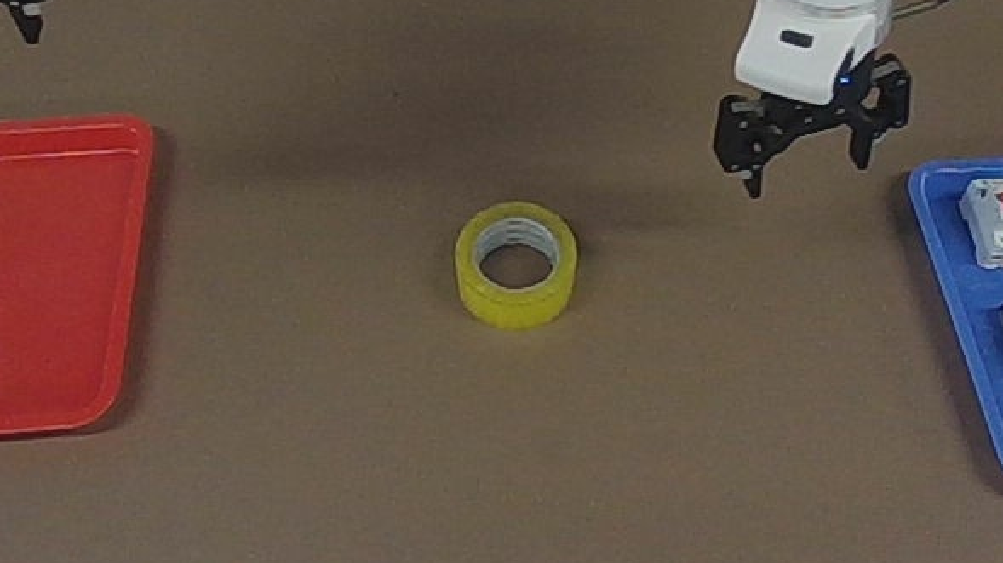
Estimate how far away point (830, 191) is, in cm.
106.9
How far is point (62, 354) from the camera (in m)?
0.94
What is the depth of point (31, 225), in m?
1.02
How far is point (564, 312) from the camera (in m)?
0.97
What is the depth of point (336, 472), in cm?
88.1
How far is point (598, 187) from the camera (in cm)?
106.2
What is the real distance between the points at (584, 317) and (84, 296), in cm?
46.6
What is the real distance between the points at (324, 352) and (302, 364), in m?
0.02
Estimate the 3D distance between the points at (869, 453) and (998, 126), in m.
0.41
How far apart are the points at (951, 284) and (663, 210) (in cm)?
27.6
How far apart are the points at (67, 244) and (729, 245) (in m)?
0.64
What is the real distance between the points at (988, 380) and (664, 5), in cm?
53.7
